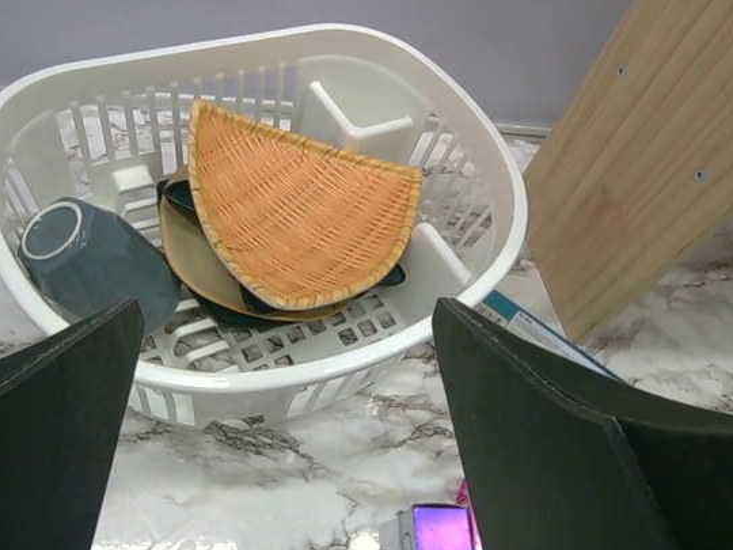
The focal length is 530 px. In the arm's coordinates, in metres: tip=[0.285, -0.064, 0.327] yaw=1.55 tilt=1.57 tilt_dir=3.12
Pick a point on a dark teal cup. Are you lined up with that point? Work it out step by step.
Dark teal cup: pixel (87, 258)
Where the gripper would land, going straight down: (236, 539)
Gap right in the picture ≈ -0.118 m
Gap up in the picture ≈ 0.140 m
Picture right, in the arm's axes = (cos(yaw), sin(yaw)) = (cos(1.55), sin(1.55)) = (0.021, 1.000)
Picture up, in the arm's axes = (-sin(yaw), cos(yaw)) = (-1.000, 0.021)
Move = gap right × picture right + gap up × picture up = -0.118 × (0.021, 1.000) + 0.140 × (-1.000, 0.021) = (-0.142, -0.115) m
Goal = tip + move = (0.285, -0.064) + (-0.142, -0.115) = (0.143, -0.179) m
Distance to move = √((-0.142)² + (-0.115)²) = 0.183 m
Lined up (within 0.02 m)? 0.183 ≥ 0.02, so no
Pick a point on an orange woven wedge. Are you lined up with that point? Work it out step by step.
Orange woven wedge: pixel (307, 217)
Where the gripper would land, going straight down: (236, 539)
Gap right in the picture ≈ 0.041 m
Gap up in the picture ≈ 0.253 m
Picture right, in the arm's axes = (cos(yaw), sin(yaw)) = (cos(1.55), sin(1.55)) = (0.021, 1.000)
Picture up, in the arm's axes = (-sin(yaw), cos(yaw)) = (-1.000, 0.021)
Move = gap right × picture right + gap up × picture up = 0.041 × (0.021, 1.000) + 0.253 × (-1.000, 0.021) = (-0.252, 0.046) m
Goal = tip + move = (0.285, -0.064) + (-0.252, 0.046) = (0.033, -0.018) m
Distance to move = √((-0.252)² + 0.046²) = 0.256 m
Lined up (within 0.02 m)? 0.256 ≥ 0.02, so no
